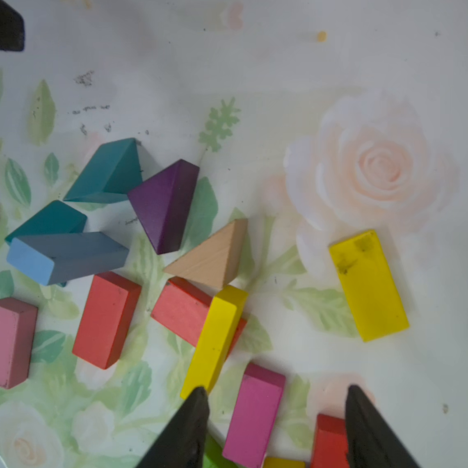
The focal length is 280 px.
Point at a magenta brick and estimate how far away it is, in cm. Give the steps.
Position in the image: (256, 414)
Opposite edges: (233, 410), (274, 422)
Size in the image = √((274 − 233)² + (422 − 410)²) = 43 px
True size ≈ 2.9 cm
Depth = focal length × true size / size in the image = 280 × 2.9 / 43 = 18.9 cm
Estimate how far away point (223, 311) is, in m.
0.154
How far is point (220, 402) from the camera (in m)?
0.205
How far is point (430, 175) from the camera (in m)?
0.174
